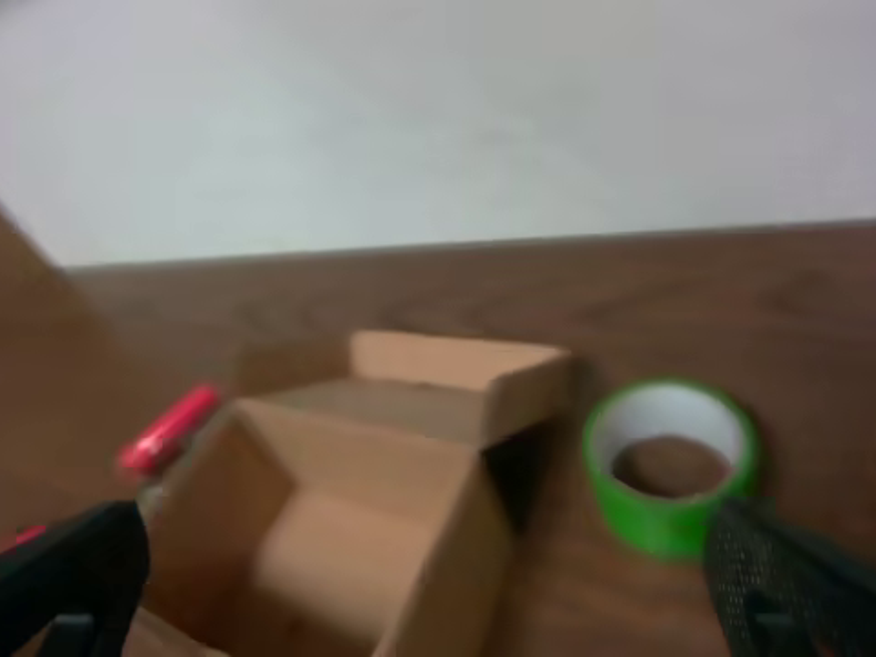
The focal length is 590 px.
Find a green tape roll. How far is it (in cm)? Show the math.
Location: (667, 407)
Edges: (611, 528), (717, 391)
Size in pixels = sqrt((717 - 611)^2 + (528 - 391)^2) = 173 px
Real size: about 9.9 cm
Distance from the camera = focal length * real size / size in pixels = 590 * 9.9 / 173 = 33.8 cm
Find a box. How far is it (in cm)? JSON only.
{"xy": [334, 539], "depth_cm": 41.9}
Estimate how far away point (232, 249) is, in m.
0.795
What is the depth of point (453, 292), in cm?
57.9
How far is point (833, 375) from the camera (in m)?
0.374
